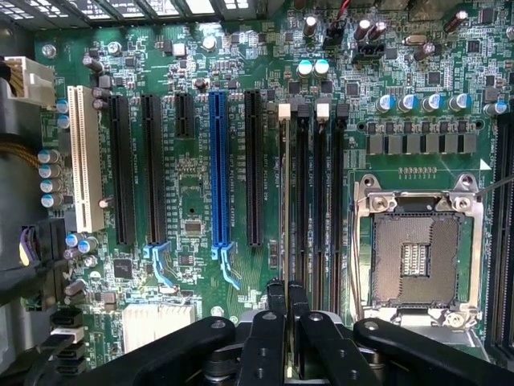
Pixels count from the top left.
**Question:** To guide a person at the camera from the empty processor socket to the ram, do I say go left or right?
**Answer:** Left

**Question:** Taking error as where the robot ended minus where it should be, in image x increasing rightward: if it should be at the empty processor socket but ended at the ram, is the error positive or negative?
**Answer:** Negative

